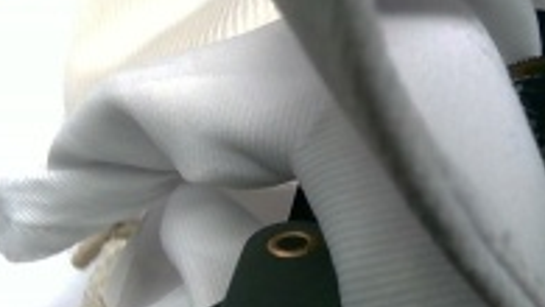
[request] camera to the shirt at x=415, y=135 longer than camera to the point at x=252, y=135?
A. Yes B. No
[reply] B.
